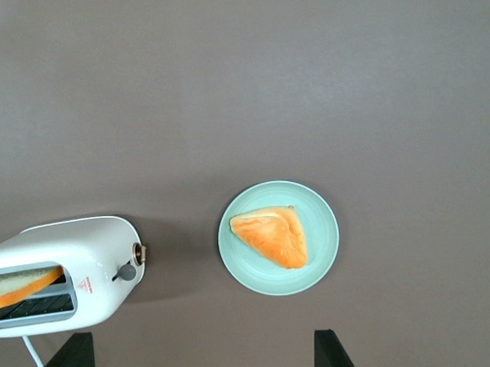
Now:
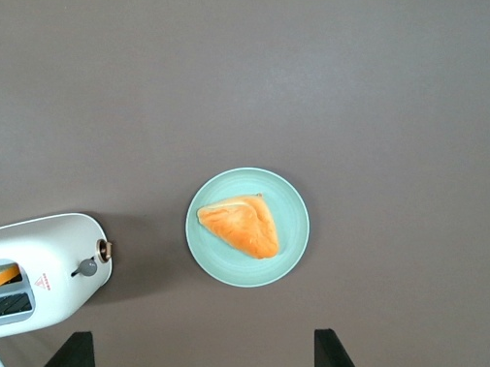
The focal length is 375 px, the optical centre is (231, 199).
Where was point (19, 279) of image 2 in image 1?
[63, 280]
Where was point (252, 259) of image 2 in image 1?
[281, 269]
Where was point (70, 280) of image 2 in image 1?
[111, 284]
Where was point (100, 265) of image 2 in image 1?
[137, 269]
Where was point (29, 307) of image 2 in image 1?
[70, 307]
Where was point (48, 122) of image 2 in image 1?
[89, 127]
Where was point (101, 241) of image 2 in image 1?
[136, 245]
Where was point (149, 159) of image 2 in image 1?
[186, 167]
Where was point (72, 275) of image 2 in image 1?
[112, 279]
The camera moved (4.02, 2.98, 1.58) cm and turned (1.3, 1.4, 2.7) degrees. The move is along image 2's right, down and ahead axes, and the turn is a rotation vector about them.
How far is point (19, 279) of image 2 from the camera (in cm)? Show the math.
In image 1: (63, 280)
Lens distortion: small
Without the rotation = (63, 280) rotated by (-1.3, -1.4, -2.7) degrees = (55, 298)
Disparity in x = 55 - 19 = 36 px
Pixels from centre = 55 - 231 = -176 px
Depth = (focal length * move right - pixels from centre * move ahead) / disparity = (375 * 4.02 - (-176) * 1.58) / 36 = (1507.5 - (-278.08)) / 36 = 1785.58 / 36 = 49.6 cm
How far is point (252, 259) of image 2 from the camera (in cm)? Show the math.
In image 1: (281, 269)
Lens distortion: small
Without the rotation = (281, 269) rotated by (-1.3, -1.4, -2.7) degrees = (275, 275)
Disparity in x = 275 - 252 = 23 px
Pixels from centre = 275 - 231 = 44 px
Depth = (focal length * move right - pixels from centre * move ahead) / disparity = (375 * 4.02 - 44 * 1.58) / 23 = (1507.5 - 69.52) / 23 = 1437.98 / 23 = 62.5 cm
